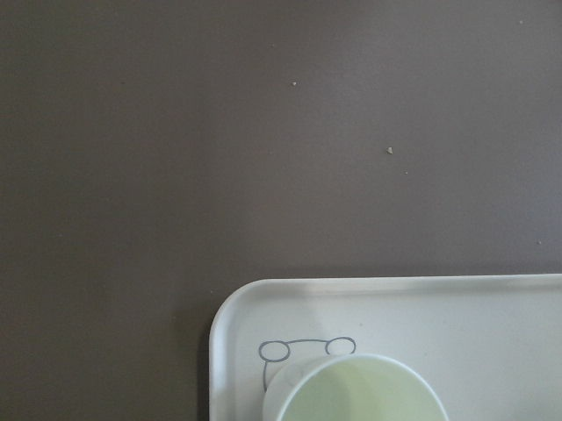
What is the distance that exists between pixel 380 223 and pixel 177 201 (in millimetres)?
133

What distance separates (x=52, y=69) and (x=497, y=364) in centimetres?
34.1

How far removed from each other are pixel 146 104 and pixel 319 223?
0.133 meters

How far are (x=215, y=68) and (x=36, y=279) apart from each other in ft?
0.551

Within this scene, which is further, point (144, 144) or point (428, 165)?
point (428, 165)

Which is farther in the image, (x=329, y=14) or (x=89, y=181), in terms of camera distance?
(x=329, y=14)

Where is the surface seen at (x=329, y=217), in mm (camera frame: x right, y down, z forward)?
(32, 3, 267)

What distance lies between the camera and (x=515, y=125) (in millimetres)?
311

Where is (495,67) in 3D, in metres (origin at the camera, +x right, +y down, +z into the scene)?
(0.168, -0.114, 0.319)

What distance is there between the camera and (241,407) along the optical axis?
23.3 centimetres

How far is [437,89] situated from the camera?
0.304 metres

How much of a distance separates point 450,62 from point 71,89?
26.8cm

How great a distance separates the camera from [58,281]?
228mm

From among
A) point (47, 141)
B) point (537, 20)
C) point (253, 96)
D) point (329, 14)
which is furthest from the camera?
point (537, 20)

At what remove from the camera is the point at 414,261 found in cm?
27.3

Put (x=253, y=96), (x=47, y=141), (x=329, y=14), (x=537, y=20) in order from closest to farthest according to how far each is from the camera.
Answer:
1. (x=47, y=141)
2. (x=253, y=96)
3. (x=329, y=14)
4. (x=537, y=20)

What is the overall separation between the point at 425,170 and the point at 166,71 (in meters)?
0.188

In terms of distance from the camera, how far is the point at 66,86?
0.250 m

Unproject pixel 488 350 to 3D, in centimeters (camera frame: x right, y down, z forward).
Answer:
(13.7, 9.1, 27.0)

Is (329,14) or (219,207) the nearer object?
(219,207)

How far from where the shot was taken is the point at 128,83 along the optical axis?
0.258 meters

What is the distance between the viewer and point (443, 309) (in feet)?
0.882

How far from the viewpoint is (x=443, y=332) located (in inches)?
10.46
